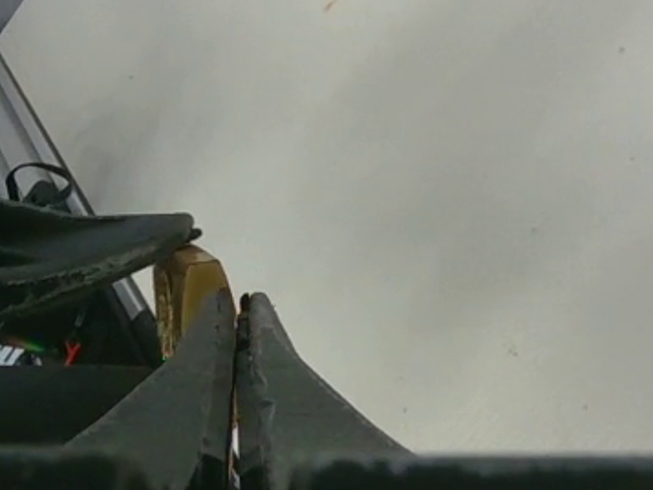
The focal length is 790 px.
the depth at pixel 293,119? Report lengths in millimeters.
444 millimeters
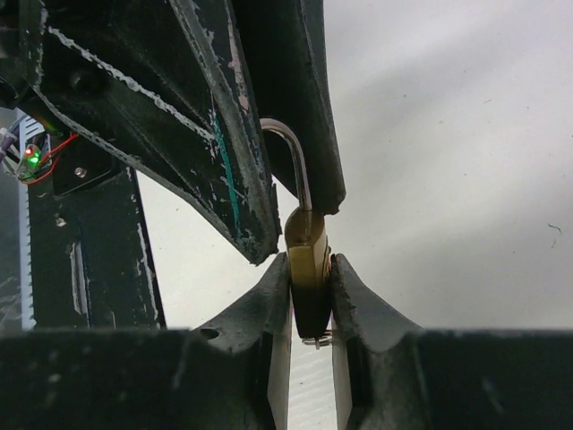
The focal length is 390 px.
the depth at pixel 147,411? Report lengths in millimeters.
31 millimeters
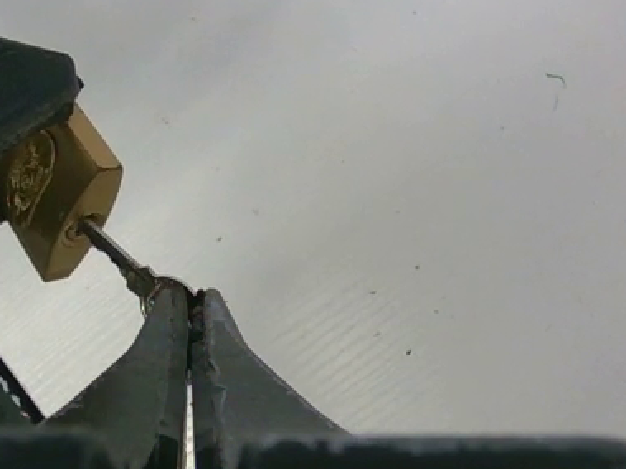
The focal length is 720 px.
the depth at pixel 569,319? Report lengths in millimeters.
371 millimeters
